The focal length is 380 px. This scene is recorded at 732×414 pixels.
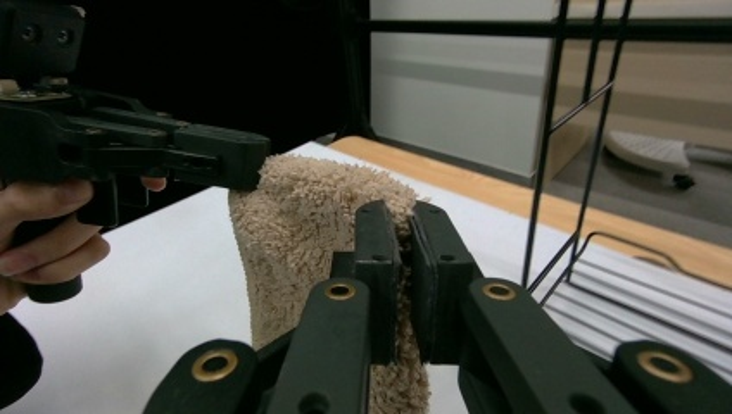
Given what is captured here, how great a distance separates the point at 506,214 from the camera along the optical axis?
1.507ft

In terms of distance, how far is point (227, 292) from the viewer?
39.9 cm

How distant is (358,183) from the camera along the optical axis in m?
0.138

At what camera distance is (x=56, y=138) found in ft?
0.485

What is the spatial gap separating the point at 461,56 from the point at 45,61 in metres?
1.526

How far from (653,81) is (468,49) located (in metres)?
0.625

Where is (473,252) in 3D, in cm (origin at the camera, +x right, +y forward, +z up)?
(11.8, 40.7, -5.0)

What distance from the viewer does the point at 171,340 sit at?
1.155 feet

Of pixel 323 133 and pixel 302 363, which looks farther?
pixel 323 133

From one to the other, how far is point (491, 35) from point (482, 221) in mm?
853

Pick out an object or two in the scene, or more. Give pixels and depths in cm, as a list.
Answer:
- towel (302, 225): 15.5 cm

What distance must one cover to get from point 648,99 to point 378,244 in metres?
1.447

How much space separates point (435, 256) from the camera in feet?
0.263

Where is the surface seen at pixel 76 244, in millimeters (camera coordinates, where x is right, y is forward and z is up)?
(-152, 196, -20)

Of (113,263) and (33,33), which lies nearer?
(33,33)

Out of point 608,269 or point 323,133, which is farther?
point 323,133

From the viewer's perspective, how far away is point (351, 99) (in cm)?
161.6

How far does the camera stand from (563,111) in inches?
53.30
